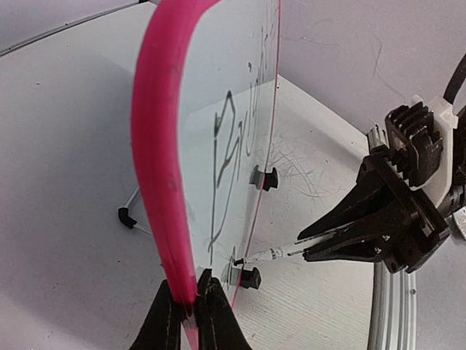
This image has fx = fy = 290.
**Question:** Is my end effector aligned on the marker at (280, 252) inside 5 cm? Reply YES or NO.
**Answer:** NO

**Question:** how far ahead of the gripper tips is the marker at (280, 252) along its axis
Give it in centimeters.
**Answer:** About 8 cm.

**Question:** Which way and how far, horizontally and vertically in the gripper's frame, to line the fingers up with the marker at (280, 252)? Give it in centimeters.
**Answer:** 6 cm to the right, then 7 cm down.

